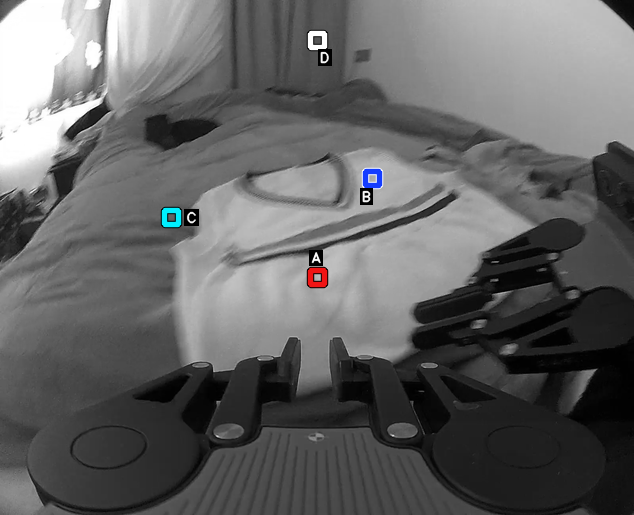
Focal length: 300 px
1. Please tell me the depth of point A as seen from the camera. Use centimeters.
approximately 25.7 cm
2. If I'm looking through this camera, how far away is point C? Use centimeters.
approximately 40.2 cm
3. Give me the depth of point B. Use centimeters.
approximately 45.3 cm
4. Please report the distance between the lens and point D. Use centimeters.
approximately 153.0 cm
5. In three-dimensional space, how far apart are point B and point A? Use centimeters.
approximately 26.8 cm
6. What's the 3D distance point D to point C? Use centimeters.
approximately 189.9 cm
